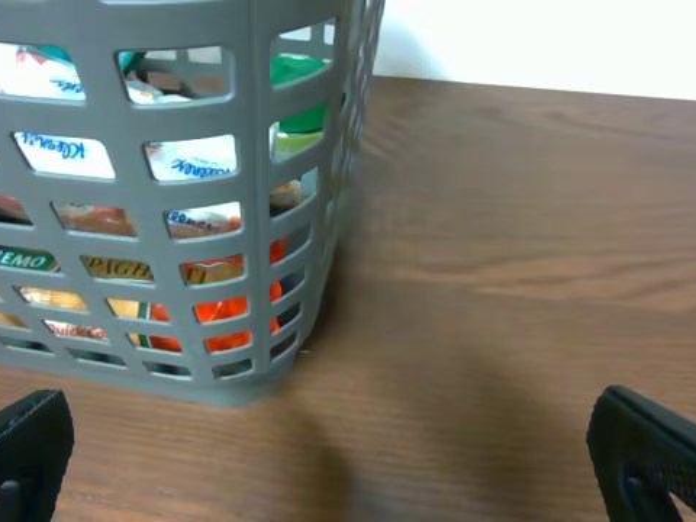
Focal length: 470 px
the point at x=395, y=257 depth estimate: 34 centimetres
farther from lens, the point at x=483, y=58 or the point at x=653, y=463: the point at x=483, y=58
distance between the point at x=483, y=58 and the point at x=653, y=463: 57 centimetres
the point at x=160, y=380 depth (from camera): 24 centimetres
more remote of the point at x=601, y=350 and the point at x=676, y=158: the point at x=676, y=158
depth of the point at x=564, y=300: 32 centimetres
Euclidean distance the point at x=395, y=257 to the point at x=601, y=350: 14 centimetres
